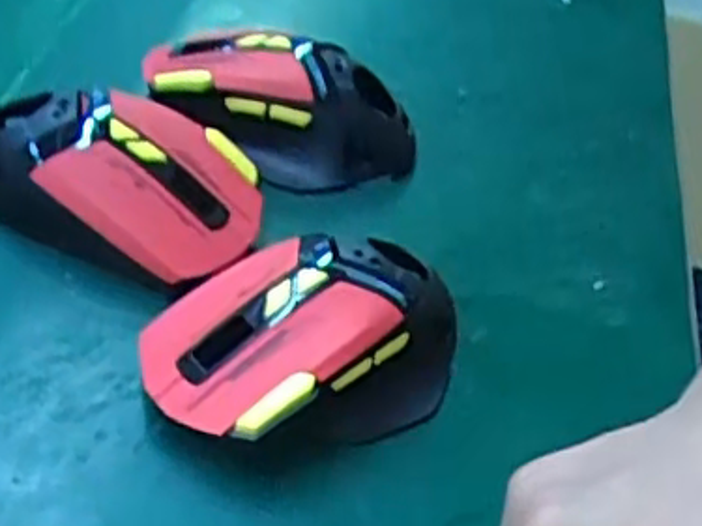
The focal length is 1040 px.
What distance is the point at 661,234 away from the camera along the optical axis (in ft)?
1.515

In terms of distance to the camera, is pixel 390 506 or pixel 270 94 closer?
pixel 390 506

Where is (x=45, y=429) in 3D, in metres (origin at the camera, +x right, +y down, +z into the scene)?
(-0.097, 0.053, 0.330)

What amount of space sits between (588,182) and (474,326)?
126 millimetres

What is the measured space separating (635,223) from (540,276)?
7.4 centimetres

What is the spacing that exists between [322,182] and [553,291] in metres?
0.104

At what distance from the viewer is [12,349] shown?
0.350 m

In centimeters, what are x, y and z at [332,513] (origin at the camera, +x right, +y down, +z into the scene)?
(-0.6, 7.8, 32.5)

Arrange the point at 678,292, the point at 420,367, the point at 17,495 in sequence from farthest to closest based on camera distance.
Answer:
the point at 678,292 → the point at 420,367 → the point at 17,495

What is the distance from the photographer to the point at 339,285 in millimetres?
342

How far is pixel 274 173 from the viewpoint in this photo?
17.25 inches

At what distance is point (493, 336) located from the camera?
0.392m

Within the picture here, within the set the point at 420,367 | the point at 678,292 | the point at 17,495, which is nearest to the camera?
the point at 17,495

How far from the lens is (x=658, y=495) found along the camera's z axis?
0.240m

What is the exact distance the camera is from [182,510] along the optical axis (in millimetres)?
318

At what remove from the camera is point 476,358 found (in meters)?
0.384

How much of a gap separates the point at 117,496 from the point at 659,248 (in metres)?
0.257

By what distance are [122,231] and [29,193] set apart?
39 mm

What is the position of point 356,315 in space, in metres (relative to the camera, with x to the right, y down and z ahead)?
(0.002, 0.017, 0.338)

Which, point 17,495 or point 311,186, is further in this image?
point 311,186

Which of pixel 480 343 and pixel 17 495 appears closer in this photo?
pixel 17 495

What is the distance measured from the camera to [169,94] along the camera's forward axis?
45.1 cm
